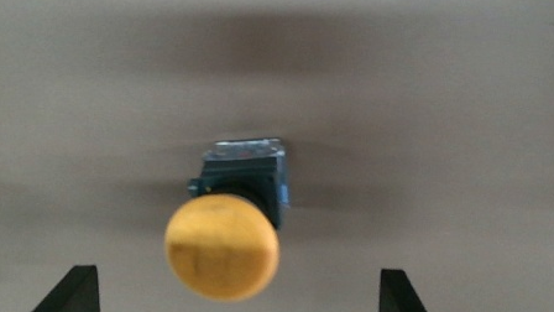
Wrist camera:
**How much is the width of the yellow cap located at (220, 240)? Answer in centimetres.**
About 3.8 cm.

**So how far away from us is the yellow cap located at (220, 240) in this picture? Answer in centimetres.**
About 15.8 cm.

